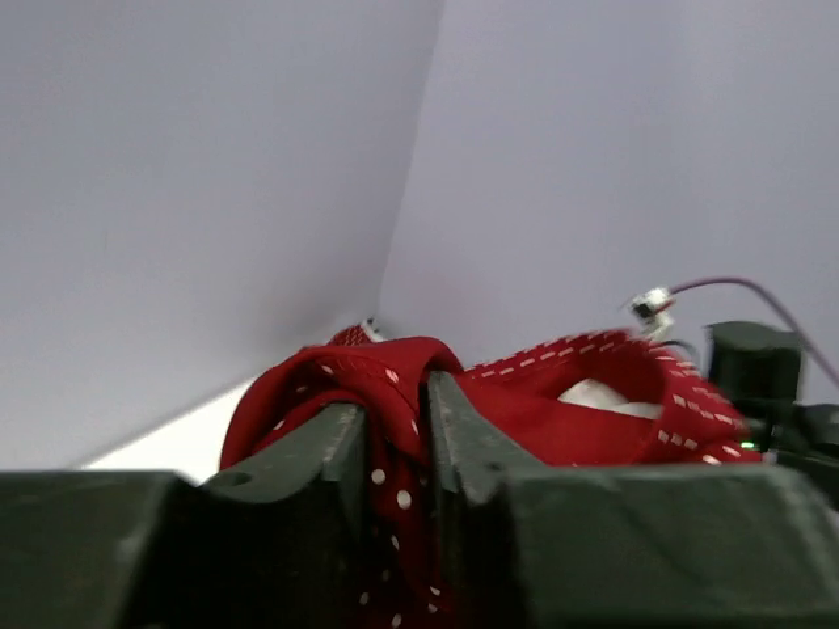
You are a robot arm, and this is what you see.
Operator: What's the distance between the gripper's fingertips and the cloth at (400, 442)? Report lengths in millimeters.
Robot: Estimated at 38 millimeters.
